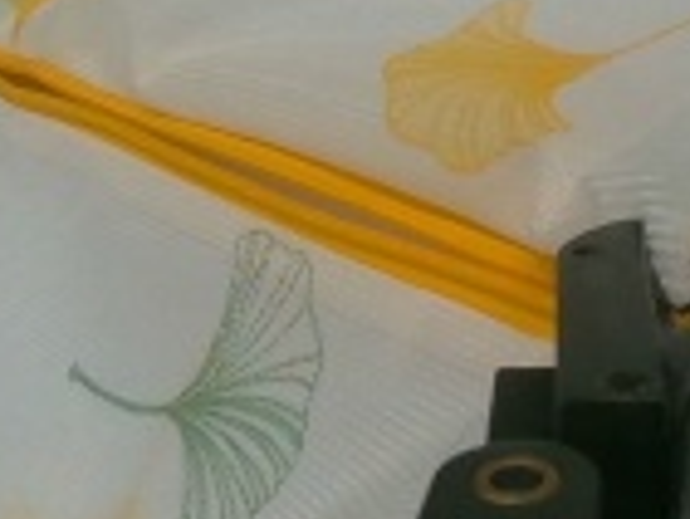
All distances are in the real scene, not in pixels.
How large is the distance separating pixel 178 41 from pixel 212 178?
3.8 cm

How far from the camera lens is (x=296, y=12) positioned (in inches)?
8.57

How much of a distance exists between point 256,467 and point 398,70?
0.072 m

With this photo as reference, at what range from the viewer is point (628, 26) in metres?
0.174

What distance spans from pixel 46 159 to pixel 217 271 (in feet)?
0.208

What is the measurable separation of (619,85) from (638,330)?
0.297 ft

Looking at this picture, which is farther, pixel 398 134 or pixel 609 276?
pixel 398 134

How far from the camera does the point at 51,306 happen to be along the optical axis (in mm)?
219

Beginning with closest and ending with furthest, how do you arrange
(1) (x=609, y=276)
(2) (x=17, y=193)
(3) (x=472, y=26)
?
(1) (x=609, y=276)
(3) (x=472, y=26)
(2) (x=17, y=193)

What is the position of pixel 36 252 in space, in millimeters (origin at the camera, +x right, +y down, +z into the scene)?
(-59, -2, 229)

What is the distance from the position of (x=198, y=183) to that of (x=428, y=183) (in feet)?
0.179

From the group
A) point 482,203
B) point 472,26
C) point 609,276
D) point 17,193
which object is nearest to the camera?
point 609,276

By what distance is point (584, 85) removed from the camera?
169 mm

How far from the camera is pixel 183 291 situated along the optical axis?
0.657ft

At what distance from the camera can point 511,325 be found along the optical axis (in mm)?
157

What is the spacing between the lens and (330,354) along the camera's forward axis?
17.4 cm

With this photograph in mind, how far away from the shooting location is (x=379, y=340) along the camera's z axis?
171mm

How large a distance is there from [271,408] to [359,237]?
0.031 m

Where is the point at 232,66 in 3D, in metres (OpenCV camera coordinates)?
(-0.020, -0.038, 0.216)

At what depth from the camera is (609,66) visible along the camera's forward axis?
0.169 metres

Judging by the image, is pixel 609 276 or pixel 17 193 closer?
pixel 609 276

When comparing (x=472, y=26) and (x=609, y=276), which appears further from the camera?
(x=472, y=26)

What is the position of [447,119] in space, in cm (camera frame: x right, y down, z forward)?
(1.7, -2.3, 17.8)
